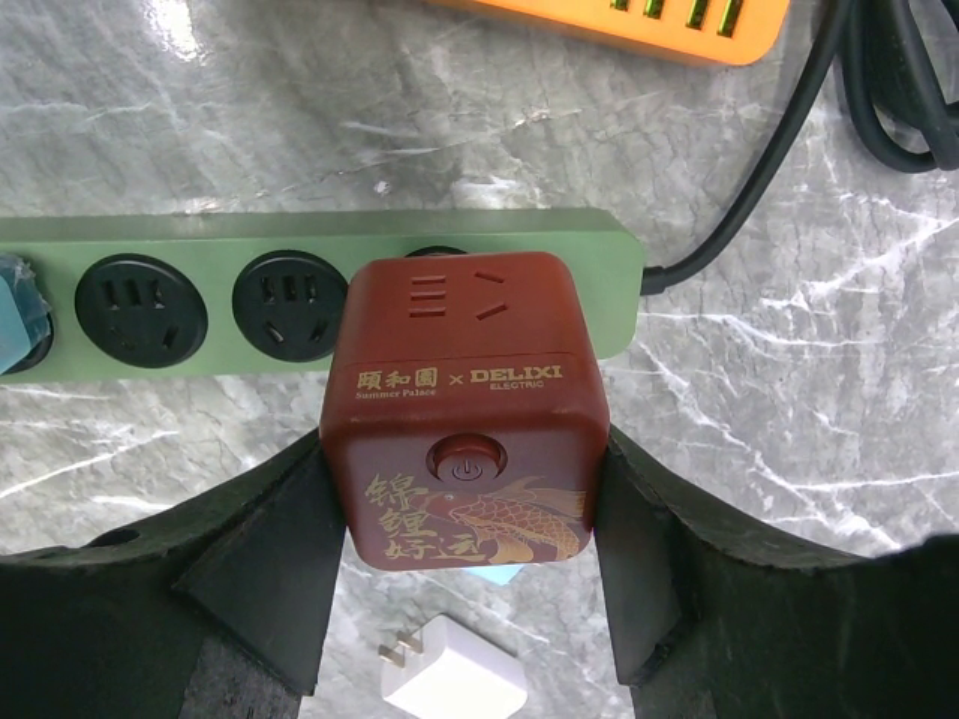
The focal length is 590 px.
Wiping the photo from its right edge toward its left edge, which gets reached sooner, the green power strip or the white charger?
The white charger.
If the frame stays fixed, which way must the picture move to put the green power strip in the centre, right or left?
Right.
